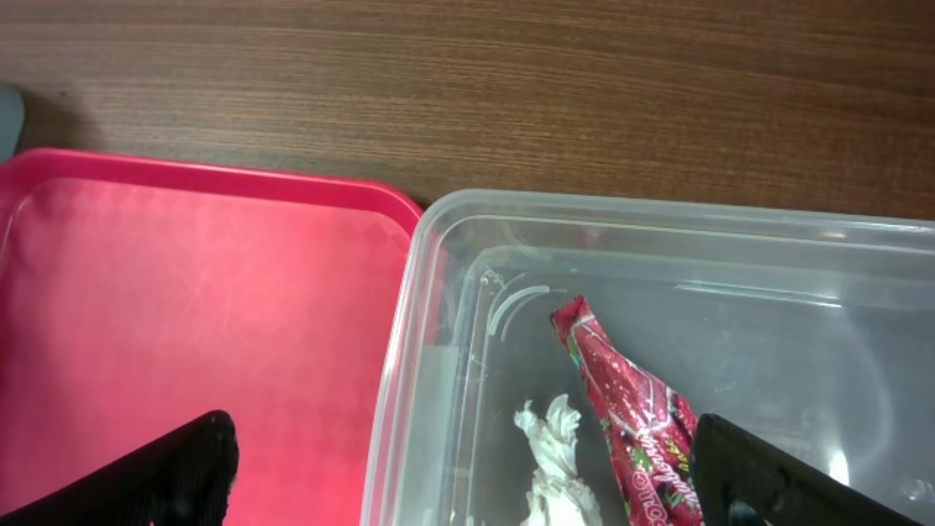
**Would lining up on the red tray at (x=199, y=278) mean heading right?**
Nope.

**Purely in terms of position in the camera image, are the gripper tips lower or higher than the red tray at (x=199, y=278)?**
Lower.

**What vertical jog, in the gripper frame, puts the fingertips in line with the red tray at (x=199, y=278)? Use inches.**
down: 2.0

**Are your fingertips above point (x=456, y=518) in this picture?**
Yep.

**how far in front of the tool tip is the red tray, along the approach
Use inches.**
6.8

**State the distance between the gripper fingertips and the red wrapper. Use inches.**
5.9

